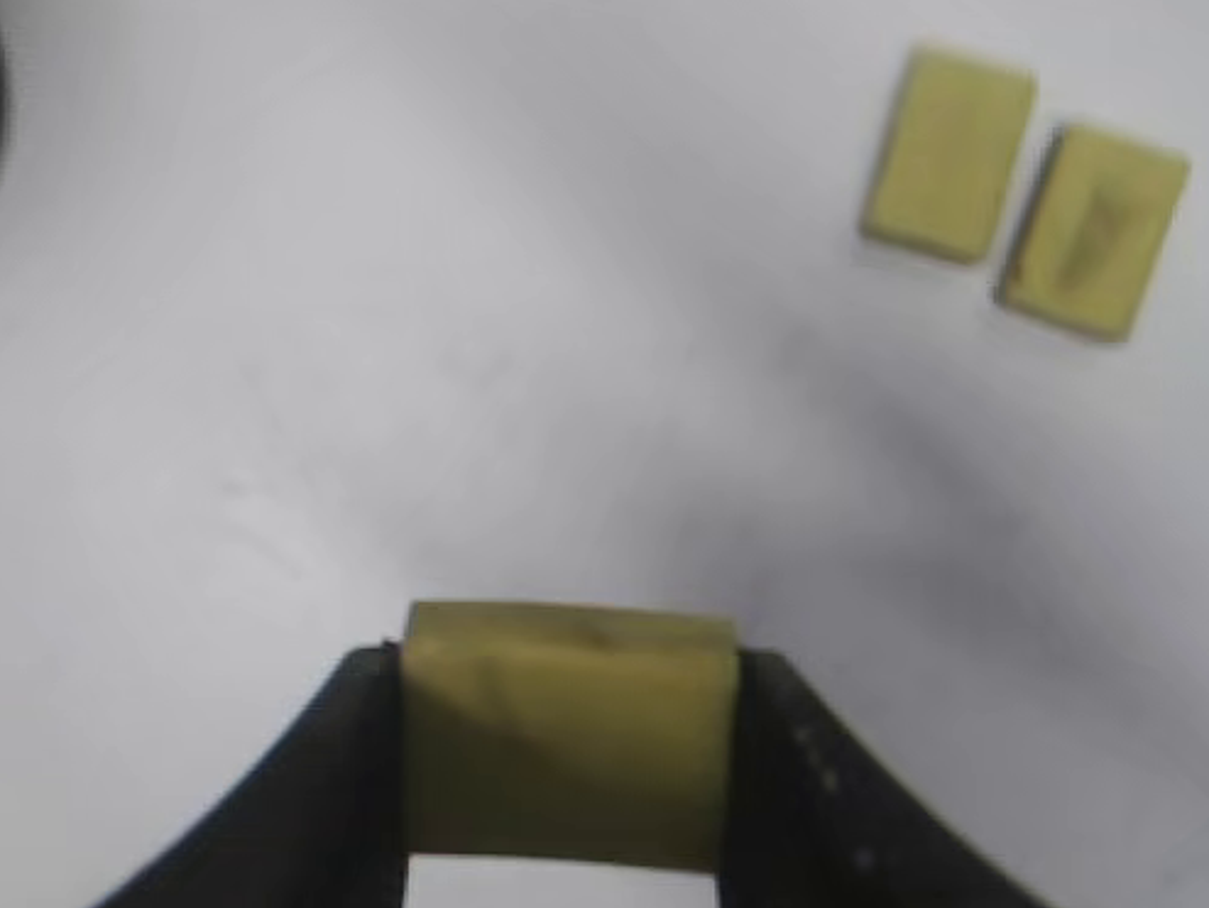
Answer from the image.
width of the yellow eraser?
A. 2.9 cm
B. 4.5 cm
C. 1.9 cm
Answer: A. 2.9 cm
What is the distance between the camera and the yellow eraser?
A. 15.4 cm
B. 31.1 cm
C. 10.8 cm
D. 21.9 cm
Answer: C. 10.8 cm
